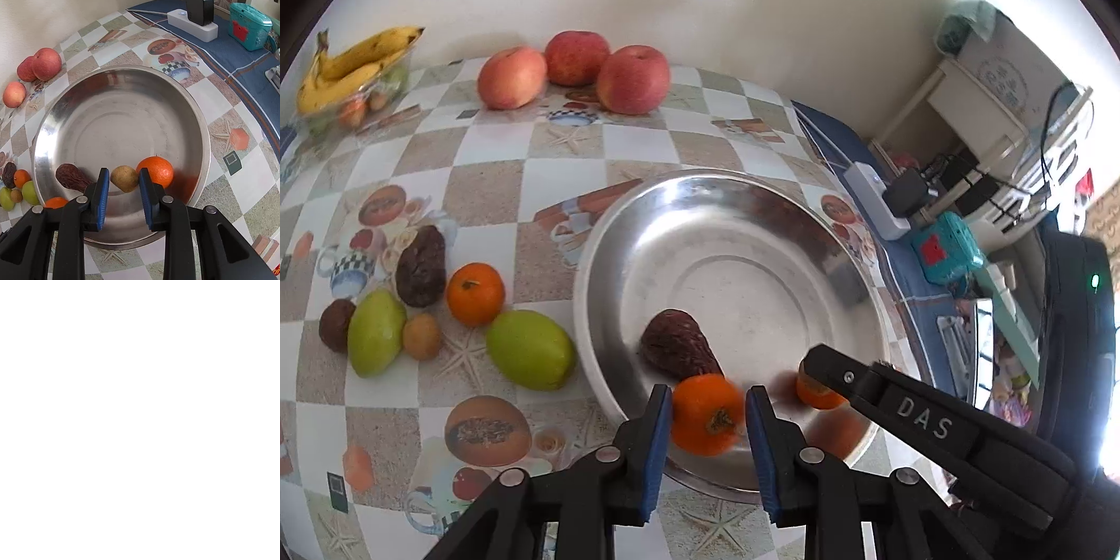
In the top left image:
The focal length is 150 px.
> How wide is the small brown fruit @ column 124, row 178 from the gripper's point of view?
Probably around 2.6 cm.
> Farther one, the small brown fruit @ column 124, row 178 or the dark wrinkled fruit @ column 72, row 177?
The more distant is the dark wrinkled fruit.
